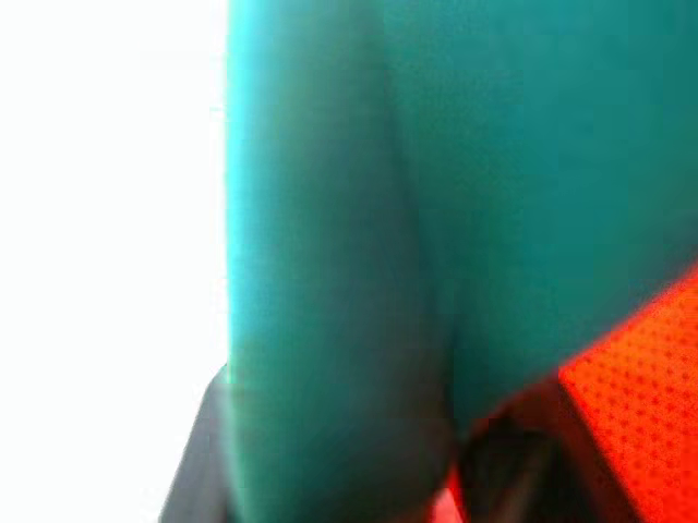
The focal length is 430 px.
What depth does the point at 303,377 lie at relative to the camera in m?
0.061

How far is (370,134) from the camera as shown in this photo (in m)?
0.063

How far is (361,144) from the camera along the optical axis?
6.0 cm

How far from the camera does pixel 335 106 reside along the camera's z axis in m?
0.057

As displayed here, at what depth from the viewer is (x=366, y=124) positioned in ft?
0.198

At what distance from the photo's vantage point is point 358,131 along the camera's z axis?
0.058m

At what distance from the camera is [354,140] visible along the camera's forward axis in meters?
0.058
